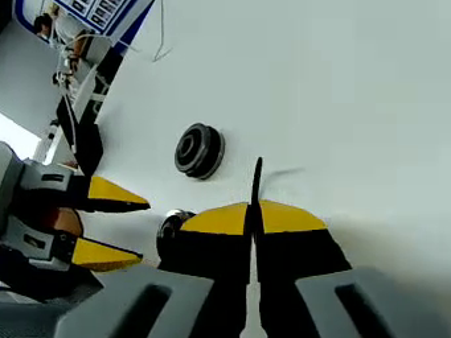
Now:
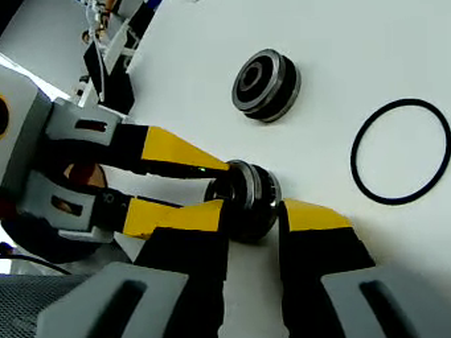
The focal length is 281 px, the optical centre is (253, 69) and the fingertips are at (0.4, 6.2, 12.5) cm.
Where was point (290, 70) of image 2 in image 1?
[214, 140]
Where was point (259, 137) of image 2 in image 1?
[197, 189]
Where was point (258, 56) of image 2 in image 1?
[192, 128]
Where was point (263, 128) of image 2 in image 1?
[199, 183]
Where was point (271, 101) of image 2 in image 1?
[201, 164]
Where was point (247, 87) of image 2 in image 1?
[184, 154]
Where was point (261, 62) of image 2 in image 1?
[193, 134]
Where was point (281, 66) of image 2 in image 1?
[207, 138]
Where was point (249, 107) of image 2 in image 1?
[186, 169]
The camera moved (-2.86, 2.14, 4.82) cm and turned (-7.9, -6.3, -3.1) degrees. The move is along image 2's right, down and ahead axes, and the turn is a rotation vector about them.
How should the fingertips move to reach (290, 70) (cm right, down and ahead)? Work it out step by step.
In image 1: (214, 140)
Lens distortion: small
Corrected for the turn = (214, 140) rotated by (7.9, 6.3, 3.1) degrees = (243, 98)
Parallax in x = 243 - 290 = -47 px
Pixels from centre = 243 - 253 = -10 px
Depth = (focal length × move right - pixels from centre × move ahead) / parallax = (281 × (-2.86) - (-10) × 4.82) / (-47) = (-803.66 - (-48.2)) / (-47) = -755.46 / (-47) = 16.1 cm
Right of the camera = (x - centre x) × depth / focal length = (290 - 253) × 16.1 / 281 = 2.1 cm
Down from the camera = (y - centre y) × depth / focal length = (70 - 69) × 16.1 / 281 = 0.1 cm
Offset = (right, down, depth) - fingertips = (2.1, 0.1, 16.1) - (0.4, 6.2, 12.5) = (1.7, -6.1, 3.6) cm
If I closed now, would that point be between the fingertips? no
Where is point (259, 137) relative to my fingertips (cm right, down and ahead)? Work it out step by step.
In image 1: (197, 189)
Lens distortion: too large to triangulate
Depth by eye ≈ 16.6 cm
Right of the camera = (x - centre x) × depth / focal length = (259 - 253) × 16.6 / 281 = 0.4 cm
Down from the camera = (y - centre y) × depth / focal length = (137 - 69) × 16.6 / 281 = 4.0 cm
Offset = (right, down, depth) - fingertips = (0.4, 4.0, 16.6) - (0.4, 6.2, 12.5) = (0.0, -2.2, 4.1) cm
If I closed now, would that point be between the fingertips? no
